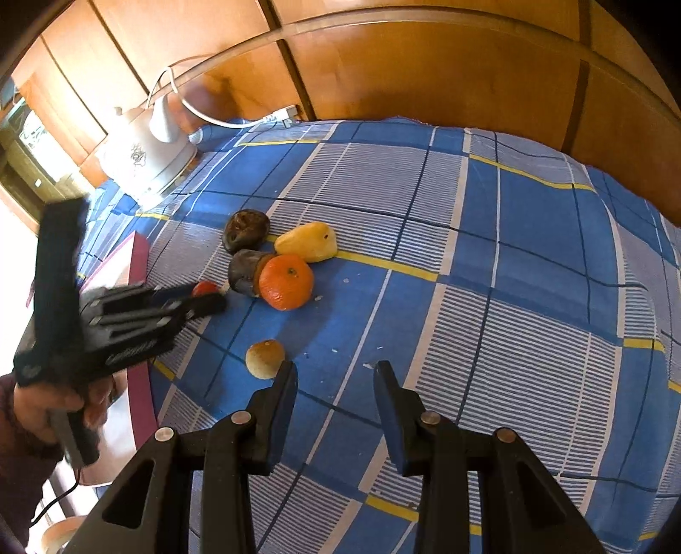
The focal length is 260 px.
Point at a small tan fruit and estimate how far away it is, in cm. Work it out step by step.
Pixel: (265, 358)
Opposite edges: (253, 376), (275, 339)
Span in pixels = √((275 - 253)² + (376 - 339)²) = 43 px
Physical span ≈ 2.9 cm
Distance from the camera = focal length × physical span / span in pixels = 260 × 2.9 / 43 = 17.5 cm
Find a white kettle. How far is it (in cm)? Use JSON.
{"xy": [147, 164], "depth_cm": 28.8}
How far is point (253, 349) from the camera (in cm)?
16.4
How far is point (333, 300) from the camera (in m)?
0.190
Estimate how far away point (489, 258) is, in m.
0.172
